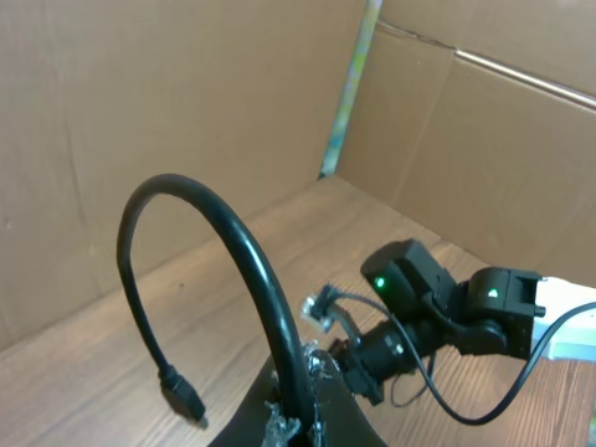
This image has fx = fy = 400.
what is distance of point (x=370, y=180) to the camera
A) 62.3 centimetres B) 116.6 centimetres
B)
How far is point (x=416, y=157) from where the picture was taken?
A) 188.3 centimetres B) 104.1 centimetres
B)
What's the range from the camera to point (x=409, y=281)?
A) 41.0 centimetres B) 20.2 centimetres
A)
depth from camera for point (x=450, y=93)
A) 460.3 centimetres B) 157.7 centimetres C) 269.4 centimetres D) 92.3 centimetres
D)
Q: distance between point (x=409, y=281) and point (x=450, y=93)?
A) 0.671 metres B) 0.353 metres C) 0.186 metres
A)
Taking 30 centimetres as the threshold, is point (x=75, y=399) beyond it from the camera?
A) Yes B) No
A)
